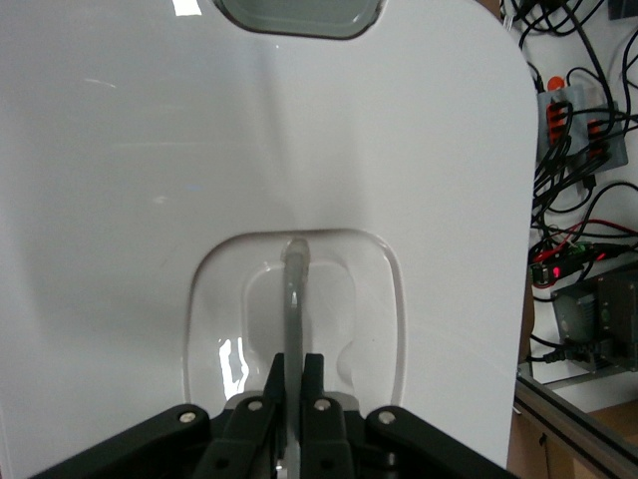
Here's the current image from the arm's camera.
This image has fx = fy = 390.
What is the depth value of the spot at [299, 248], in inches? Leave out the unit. 7.3
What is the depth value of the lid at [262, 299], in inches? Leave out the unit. 7.4
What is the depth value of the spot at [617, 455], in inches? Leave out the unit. 16.1
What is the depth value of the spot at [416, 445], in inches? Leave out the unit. 3.8
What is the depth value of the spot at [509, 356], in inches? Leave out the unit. 8.5
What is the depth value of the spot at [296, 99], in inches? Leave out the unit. 6.8
